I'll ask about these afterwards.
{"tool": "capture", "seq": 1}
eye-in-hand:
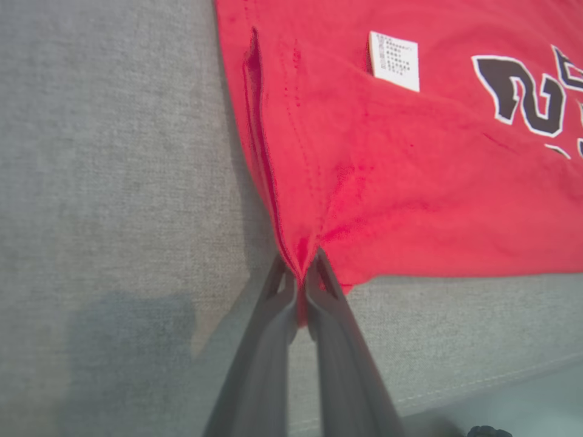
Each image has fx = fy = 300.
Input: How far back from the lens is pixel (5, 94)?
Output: 99 mm
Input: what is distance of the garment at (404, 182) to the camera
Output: 139 mm
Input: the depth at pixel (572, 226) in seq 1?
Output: 177 mm
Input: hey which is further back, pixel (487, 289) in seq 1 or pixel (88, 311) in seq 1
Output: Pixel (487, 289) in seq 1
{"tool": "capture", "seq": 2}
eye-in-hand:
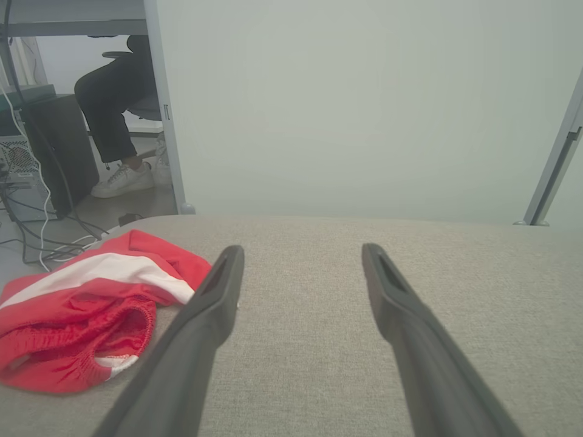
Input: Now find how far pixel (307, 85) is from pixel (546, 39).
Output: 534 mm
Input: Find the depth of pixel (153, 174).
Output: 1749 mm
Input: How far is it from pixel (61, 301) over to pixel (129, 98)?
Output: 1487 mm
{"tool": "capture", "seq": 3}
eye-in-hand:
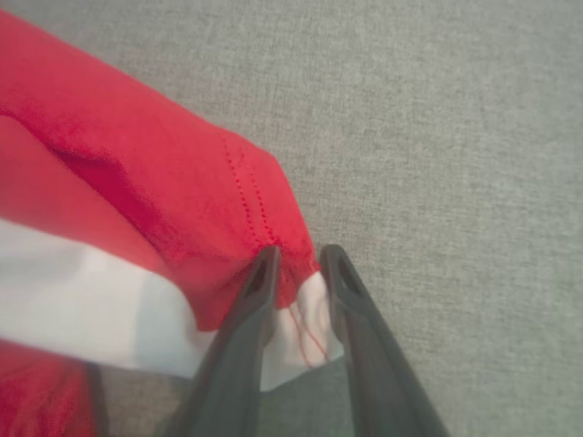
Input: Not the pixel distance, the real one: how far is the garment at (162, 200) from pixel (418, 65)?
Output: 104 mm
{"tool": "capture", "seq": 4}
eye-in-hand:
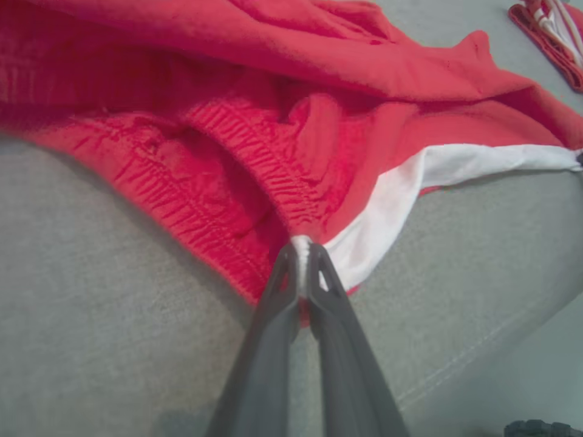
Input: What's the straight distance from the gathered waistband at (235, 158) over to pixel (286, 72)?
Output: 45 mm
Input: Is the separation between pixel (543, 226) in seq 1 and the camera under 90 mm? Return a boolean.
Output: False
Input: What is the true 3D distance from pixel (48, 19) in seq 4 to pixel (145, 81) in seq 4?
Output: 37 mm
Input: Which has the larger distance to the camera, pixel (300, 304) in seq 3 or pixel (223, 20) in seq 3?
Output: Pixel (223, 20) in seq 3
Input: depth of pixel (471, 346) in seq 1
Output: 160 mm
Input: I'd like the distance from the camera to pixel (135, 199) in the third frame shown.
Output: 83 mm
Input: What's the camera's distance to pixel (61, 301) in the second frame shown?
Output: 266 mm
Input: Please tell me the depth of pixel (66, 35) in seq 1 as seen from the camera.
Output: 107 mm
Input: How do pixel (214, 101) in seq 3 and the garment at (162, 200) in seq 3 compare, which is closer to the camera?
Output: The garment at (162, 200) in seq 3
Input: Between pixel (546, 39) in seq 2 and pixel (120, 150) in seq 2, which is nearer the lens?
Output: Pixel (546, 39) in seq 2
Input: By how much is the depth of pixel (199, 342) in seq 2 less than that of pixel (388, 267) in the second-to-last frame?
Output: 21 mm
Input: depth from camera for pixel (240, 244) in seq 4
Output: 123 mm
